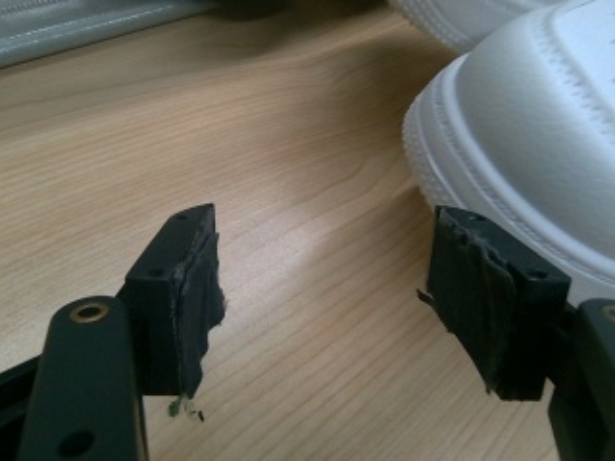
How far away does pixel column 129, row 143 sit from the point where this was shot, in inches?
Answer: Measured from the camera, pixel column 129, row 143 is 6.6 in away.
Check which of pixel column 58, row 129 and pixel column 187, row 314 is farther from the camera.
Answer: As for pixel column 58, row 129 and pixel column 187, row 314, the farther away is pixel column 58, row 129.
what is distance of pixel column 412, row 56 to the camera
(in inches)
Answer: In this image, the depth of pixel column 412, row 56 is roughly 10.0 in.
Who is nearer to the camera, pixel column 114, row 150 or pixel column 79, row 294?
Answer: From the camera's viewpoint, the closer of pixel column 114, row 150 and pixel column 79, row 294 is pixel column 79, row 294.
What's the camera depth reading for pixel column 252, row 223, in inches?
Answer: Relative to the camera, pixel column 252, row 223 sits at a depth of 6.6 in.
